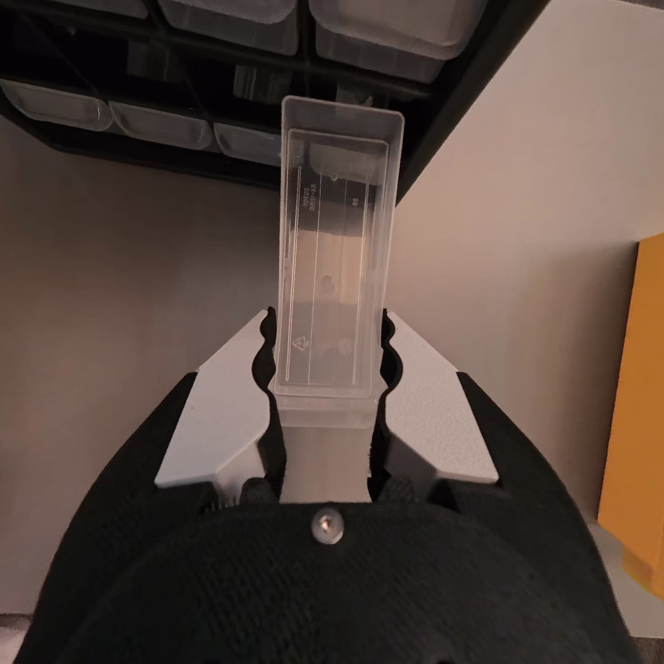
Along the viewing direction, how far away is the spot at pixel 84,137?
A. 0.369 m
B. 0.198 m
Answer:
B
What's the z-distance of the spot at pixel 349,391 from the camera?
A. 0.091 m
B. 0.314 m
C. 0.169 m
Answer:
C
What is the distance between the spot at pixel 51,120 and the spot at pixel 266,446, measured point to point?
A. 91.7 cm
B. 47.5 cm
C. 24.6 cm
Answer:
C
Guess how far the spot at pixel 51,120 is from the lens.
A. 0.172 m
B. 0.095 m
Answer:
A
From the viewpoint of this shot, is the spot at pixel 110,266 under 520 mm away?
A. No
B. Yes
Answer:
B
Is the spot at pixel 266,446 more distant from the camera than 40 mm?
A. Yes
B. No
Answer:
A
